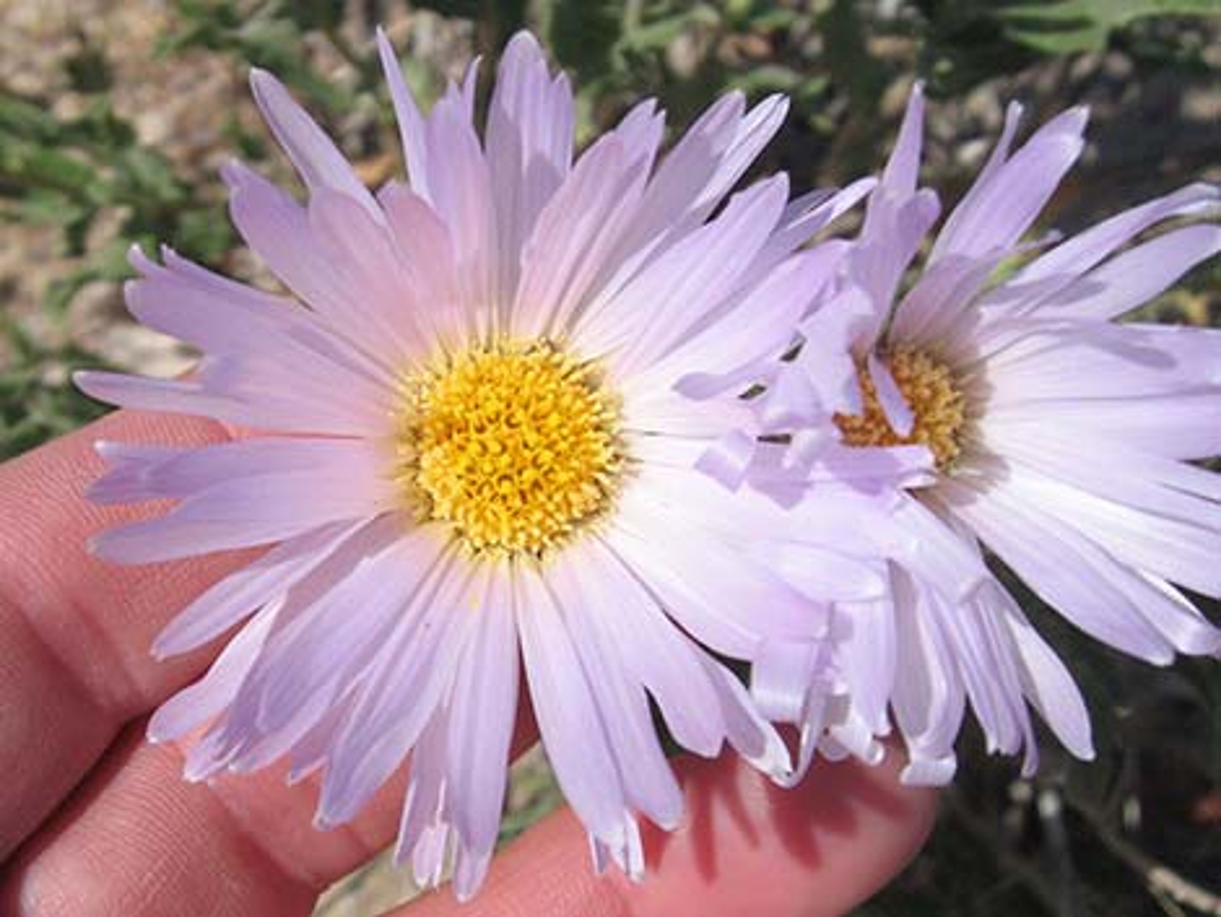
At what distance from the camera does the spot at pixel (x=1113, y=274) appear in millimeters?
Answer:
About 151 mm
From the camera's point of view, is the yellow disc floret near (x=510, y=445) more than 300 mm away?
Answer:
No
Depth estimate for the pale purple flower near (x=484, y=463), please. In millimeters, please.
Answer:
About 160 mm
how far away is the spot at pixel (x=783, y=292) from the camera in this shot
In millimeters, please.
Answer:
About 142 mm
